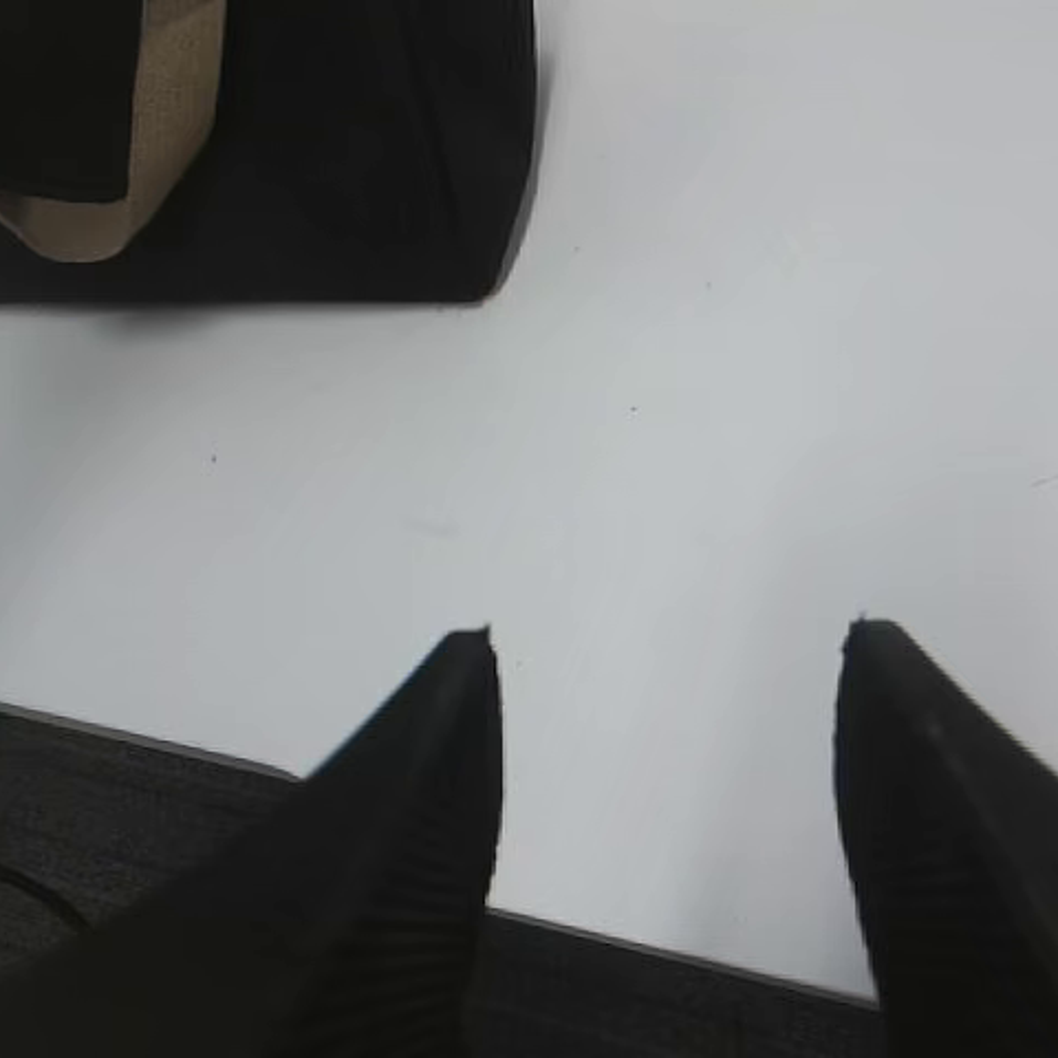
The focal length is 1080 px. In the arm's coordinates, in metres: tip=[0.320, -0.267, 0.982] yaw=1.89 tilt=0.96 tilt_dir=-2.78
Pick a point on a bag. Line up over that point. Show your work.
Bag: pixel (327, 155)
Going straight down, the gripper lands at: (701, 964)
Offset right in the picture ≈ -0.121 m
Offset up in the picture ≈ 0.250 m
Picture right, in the arm's axes = (cos(yaw), sin(yaw)) = (cos(1.89), sin(1.89)) = (-0.314, 0.949)
Picture up, in the arm's axes = (-sin(yaw), cos(yaw)) = (-0.949, -0.314)
Move = offset right × picture right + offset up × picture up = -0.121 × (-0.314, 0.949) + 0.250 × (-0.949, -0.314) = (-0.199, -0.193) m
Goal = tip + move = (0.320, -0.267) + (-0.199, -0.193) = (0.121, -0.460) m
Length of the move = √((-0.199)² + (-0.193)²) = 0.277 m
Lined up to begin with (within 0.02 m)? 0.277 ≥ 0.02, so no
